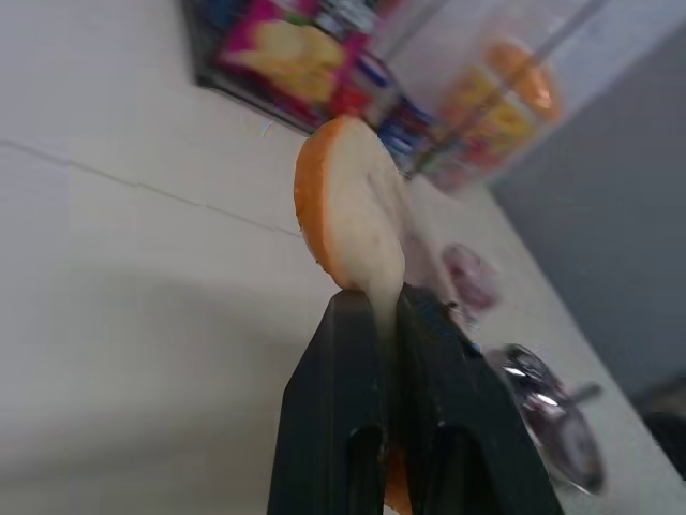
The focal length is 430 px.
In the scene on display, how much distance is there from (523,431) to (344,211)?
0.165 feet

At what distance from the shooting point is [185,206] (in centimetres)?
27.3

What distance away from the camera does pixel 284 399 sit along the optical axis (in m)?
0.07

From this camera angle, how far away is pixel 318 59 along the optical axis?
408 millimetres

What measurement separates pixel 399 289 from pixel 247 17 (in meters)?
0.39

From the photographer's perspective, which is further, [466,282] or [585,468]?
[585,468]

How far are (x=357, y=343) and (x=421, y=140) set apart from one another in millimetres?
511

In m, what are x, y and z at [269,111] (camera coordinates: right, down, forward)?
(-0.074, -0.151, 0.435)

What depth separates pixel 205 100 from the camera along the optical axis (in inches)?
14.57

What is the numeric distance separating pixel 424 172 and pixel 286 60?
1.102 feet

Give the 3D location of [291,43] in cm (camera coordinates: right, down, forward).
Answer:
(-4.7, -20.0, 39.4)

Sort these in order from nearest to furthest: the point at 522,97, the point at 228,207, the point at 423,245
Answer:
the point at 423,245 → the point at 228,207 → the point at 522,97

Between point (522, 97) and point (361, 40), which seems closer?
point (361, 40)

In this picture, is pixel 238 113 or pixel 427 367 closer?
pixel 427 367

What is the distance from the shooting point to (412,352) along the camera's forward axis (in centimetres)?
7.1

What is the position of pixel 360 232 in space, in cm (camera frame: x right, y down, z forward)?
(0.4, -0.5, 8.7)

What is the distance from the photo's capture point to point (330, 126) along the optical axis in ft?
0.32

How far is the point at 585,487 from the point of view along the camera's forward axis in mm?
370

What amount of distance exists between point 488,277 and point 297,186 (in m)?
0.29

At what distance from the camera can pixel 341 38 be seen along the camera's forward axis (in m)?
0.40

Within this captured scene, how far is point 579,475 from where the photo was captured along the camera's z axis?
0.39 m

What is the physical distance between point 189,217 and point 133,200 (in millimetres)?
34

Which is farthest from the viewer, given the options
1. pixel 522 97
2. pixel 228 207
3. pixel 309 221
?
pixel 522 97
